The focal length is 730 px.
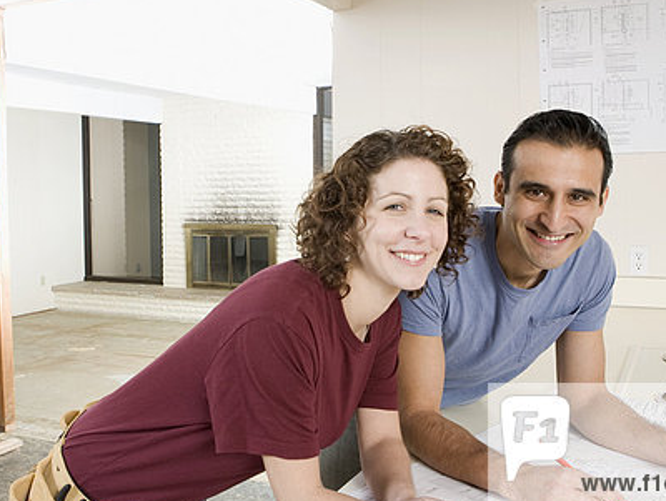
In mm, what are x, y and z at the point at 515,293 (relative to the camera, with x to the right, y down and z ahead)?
(381, 90, 1498)

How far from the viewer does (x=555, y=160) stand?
141 centimetres

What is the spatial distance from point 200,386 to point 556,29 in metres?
2.18

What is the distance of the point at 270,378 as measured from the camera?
3.43 feet

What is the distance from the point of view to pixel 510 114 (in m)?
2.88

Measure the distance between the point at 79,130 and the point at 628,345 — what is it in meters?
8.42

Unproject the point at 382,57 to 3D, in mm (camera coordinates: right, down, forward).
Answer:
(215, -844, 3136)

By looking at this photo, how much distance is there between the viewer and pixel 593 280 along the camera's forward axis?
1.55 meters

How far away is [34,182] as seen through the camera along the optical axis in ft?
29.7

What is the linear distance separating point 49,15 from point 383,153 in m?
4.37

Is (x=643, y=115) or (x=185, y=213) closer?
(x=643, y=115)

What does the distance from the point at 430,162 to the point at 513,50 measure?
1.87 meters

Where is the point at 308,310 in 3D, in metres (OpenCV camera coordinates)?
(-0.04, 0.09, 1.11)

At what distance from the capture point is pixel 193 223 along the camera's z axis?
883 centimetres

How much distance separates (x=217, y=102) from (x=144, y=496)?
24.8 feet

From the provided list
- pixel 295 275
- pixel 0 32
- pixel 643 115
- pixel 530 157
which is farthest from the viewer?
pixel 0 32

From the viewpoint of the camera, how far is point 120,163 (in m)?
9.68

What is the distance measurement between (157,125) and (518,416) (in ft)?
29.3

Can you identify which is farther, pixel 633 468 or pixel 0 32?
pixel 0 32

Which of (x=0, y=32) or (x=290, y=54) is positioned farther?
(x=290, y=54)

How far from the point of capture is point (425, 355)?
1399 millimetres

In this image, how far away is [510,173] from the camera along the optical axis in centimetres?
150

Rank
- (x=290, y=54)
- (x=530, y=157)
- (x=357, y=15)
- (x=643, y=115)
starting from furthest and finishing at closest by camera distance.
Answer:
(x=290, y=54) > (x=357, y=15) > (x=643, y=115) > (x=530, y=157)
